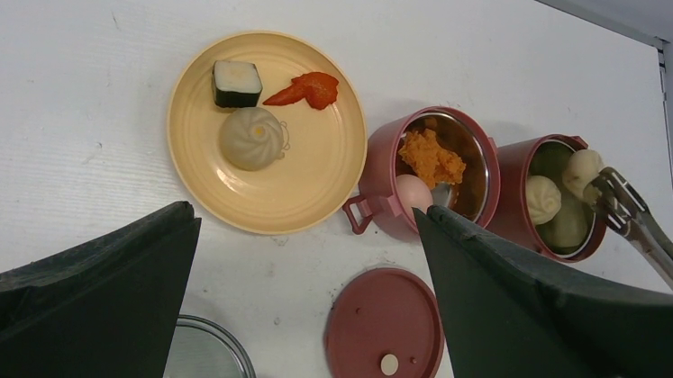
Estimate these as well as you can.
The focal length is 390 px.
Comparing the yellow plate at pixel (275, 200) with the round whitish bun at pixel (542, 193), which one lies closer to the fingertips of the gripper?
A. the round whitish bun
B. the yellow plate
-> B.
Would 20 centimetres of travel straight ahead put the fingertips further forward than the maroon container at pixel (511, 225)?
A. No
B. Yes
-> B.
In the camera image, which side of the gripper is the maroon container at pixel (511, 225) on: left or right?
A. left
B. right
-> B.
